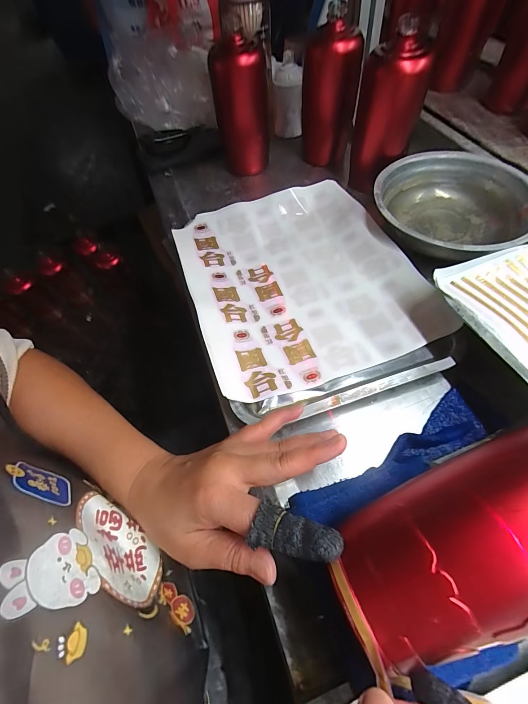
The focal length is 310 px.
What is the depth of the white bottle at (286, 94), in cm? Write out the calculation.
Edges: (286, 50), (286, 138)
Real span ≈ 16.1 cm
Span in pixels = 138 - 50 = 88 px
Depth = focal length · real span / span in pixels = 310 · 16.1 / 88 = 56.7 cm
